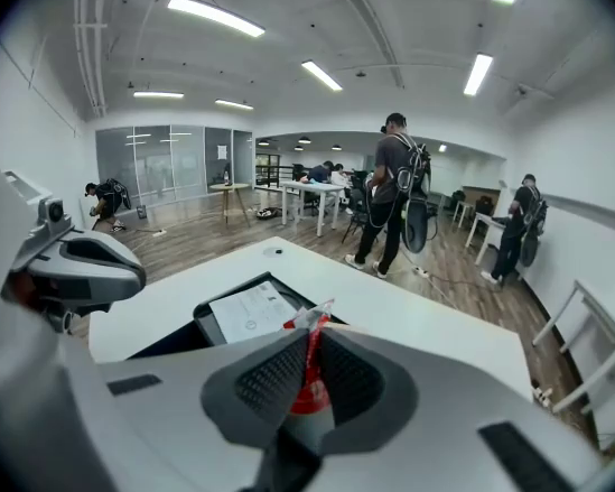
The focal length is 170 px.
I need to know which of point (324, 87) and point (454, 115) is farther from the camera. point (324, 87)
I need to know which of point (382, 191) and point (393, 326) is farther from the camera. point (382, 191)
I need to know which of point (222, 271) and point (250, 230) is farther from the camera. point (250, 230)
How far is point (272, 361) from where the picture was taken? about 0.07 meters
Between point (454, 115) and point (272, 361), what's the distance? about 4.79 meters
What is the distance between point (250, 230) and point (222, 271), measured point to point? about 2.36 meters
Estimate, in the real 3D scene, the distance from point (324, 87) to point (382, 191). about 4.04 meters
